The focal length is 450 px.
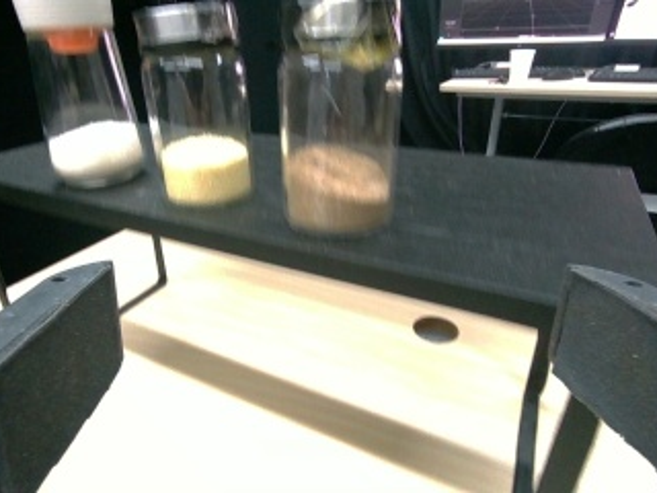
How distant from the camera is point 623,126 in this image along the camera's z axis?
85.7 centimetres

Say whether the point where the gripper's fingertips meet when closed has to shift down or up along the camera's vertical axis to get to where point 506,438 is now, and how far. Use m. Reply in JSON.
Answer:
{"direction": "down", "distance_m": 0.153}

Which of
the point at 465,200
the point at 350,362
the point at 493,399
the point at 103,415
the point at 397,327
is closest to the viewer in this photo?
the point at 465,200

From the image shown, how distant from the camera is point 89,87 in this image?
274 mm

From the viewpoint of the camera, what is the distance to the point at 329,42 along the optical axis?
0.183 metres

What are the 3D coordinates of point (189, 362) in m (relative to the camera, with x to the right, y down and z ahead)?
(-0.146, 0.122, 0.458)

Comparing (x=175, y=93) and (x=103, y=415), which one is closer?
(x=175, y=93)

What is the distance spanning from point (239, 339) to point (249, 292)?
3.92 inches

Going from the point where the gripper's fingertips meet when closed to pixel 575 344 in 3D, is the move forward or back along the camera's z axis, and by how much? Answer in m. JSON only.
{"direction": "back", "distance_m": 0.023}

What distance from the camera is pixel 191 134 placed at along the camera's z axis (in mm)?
240

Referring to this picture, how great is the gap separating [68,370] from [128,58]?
175.5cm

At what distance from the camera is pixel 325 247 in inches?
8.46

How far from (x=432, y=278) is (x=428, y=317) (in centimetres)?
35.8

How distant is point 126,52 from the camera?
1523 millimetres

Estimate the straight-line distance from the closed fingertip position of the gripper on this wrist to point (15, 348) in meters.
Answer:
0.071

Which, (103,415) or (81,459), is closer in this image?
(81,459)

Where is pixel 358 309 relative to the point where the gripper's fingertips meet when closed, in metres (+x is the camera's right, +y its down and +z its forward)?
(0.036, 0.070, 0.436)

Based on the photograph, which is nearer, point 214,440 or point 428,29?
point 214,440

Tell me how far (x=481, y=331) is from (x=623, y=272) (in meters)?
0.329

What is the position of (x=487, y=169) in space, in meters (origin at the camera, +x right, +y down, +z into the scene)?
(0.113, -0.055, 0.327)

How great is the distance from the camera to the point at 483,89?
1.513 m

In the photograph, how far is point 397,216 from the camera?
24.9cm

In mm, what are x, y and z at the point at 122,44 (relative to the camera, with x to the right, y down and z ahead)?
(-723, -710, 1502)

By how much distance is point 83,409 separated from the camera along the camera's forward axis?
7.4cm

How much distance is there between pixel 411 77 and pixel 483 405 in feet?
6.672

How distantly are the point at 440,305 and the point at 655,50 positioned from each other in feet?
6.581

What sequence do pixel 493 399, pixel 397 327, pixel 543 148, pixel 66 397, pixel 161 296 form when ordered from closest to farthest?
pixel 66 397 < pixel 493 399 < pixel 397 327 < pixel 161 296 < pixel 543 148
